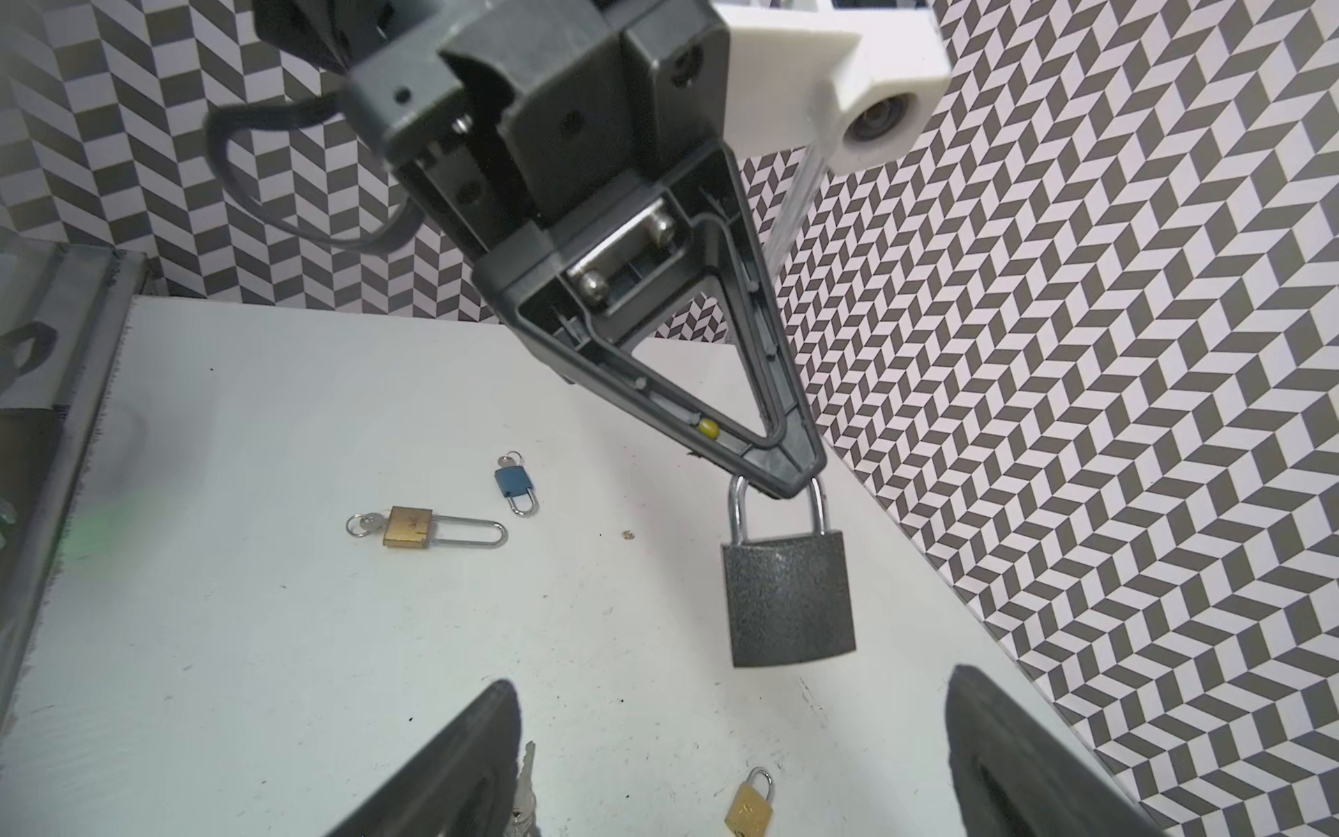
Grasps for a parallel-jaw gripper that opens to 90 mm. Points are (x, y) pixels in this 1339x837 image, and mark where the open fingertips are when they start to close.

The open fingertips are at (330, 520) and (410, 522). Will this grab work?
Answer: No

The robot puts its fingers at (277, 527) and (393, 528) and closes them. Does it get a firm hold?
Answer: No

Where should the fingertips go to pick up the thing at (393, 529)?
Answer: [[372, 527], [446, 531]]

